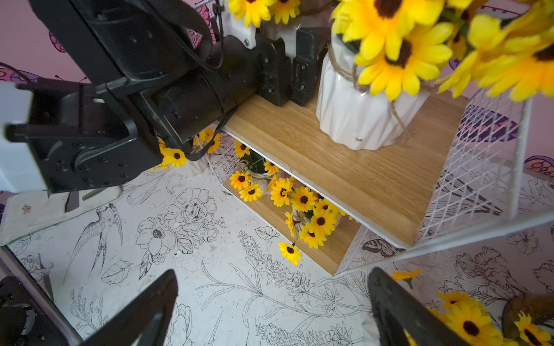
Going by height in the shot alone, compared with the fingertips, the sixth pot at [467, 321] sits lower.
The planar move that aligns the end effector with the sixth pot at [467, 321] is 0.199 m to the right and 0.131 m down.
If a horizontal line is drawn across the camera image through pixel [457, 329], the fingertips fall above it.
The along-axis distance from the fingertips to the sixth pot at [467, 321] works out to 0.052 m.
